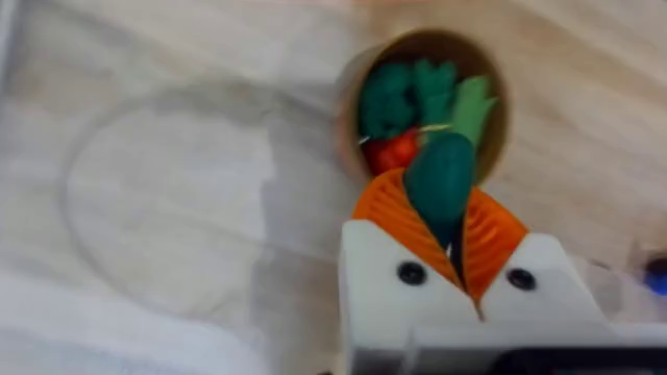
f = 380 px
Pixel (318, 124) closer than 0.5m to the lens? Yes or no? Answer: Yes.
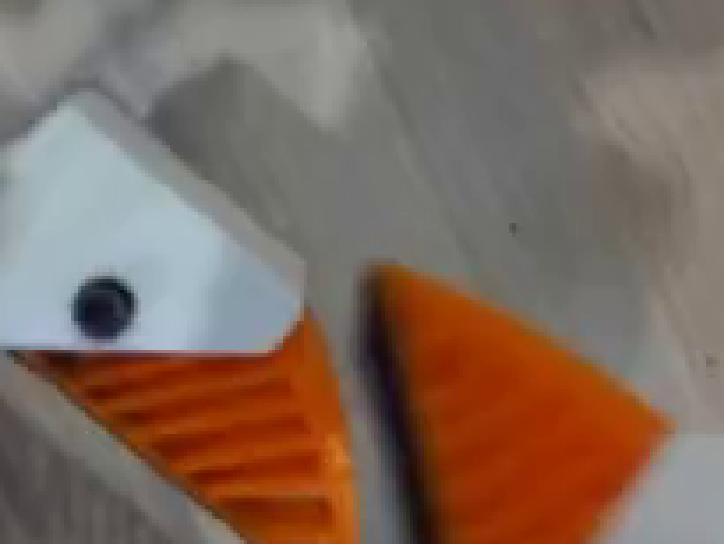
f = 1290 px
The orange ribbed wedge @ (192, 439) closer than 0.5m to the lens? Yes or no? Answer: Yes.
